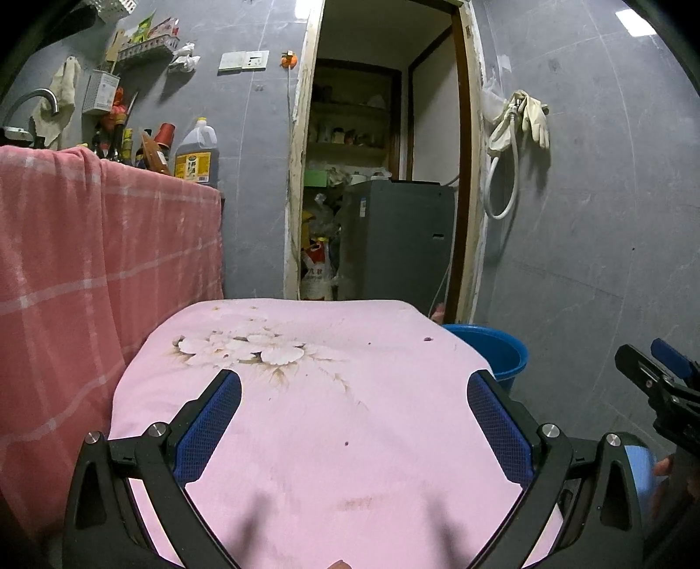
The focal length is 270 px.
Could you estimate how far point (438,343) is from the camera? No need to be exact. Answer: Approximately 0.35 m
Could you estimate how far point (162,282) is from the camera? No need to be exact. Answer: Approximately 0.38 m
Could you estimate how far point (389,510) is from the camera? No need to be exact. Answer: Approximately 0.13 m
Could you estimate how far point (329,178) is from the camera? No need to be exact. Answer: Approximately 1.86 m
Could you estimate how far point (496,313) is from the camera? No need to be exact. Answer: Approximately 1.04 m
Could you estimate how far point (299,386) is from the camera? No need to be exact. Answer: Approximately 0.24 m
